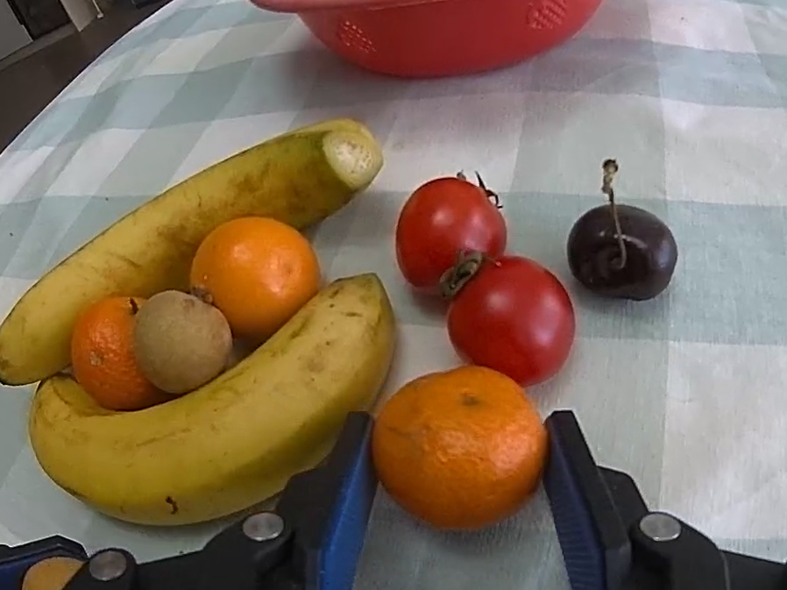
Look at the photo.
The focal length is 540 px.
Input: From the camera's view, which side of the bananas should I push, right or left, to slide it toward the mandarin near [460, 446]?
[A] left [B] right
Output: A
Input: If this photo were flipped left-to-right, would the bananas appear to the right or left of the mandarin near [460, 446]?
[A] left [B] right
Output: B
